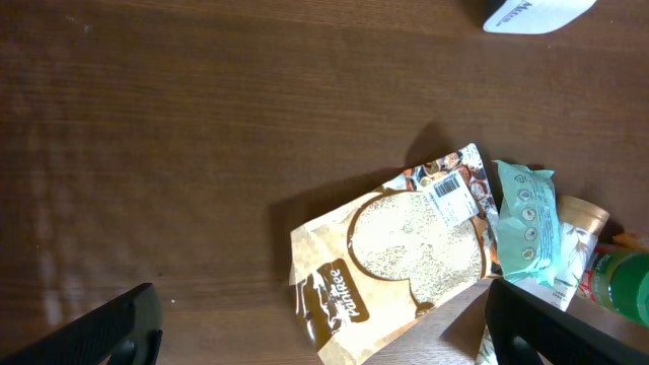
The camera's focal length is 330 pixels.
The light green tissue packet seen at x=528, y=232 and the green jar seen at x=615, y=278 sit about 10.3 cm from each other.
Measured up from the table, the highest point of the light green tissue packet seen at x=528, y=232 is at 7.0 cm.
